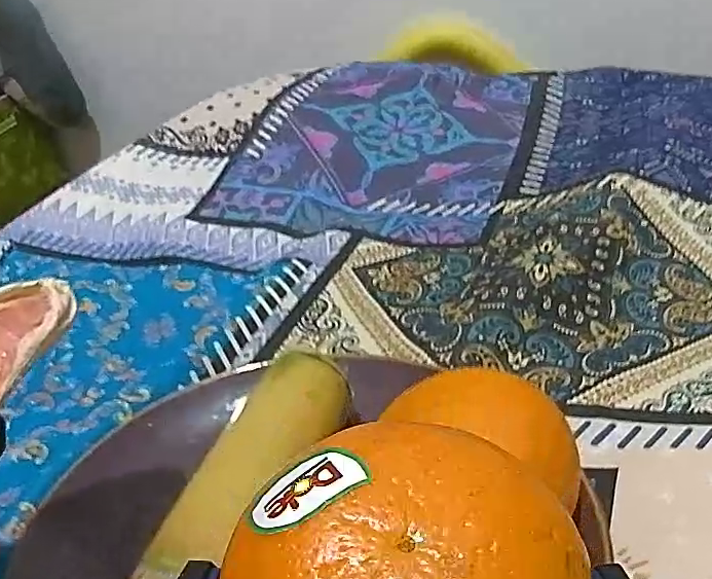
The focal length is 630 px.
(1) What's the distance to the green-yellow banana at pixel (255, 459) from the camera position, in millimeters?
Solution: 187 mm
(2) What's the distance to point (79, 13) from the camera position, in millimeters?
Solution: 1348 mm
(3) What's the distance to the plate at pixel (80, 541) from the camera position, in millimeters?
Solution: 198 mm
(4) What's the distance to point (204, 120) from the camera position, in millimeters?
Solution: 500 mm
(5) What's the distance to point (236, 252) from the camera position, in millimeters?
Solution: 391 mm
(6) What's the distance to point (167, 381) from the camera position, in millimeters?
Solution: 270 mm
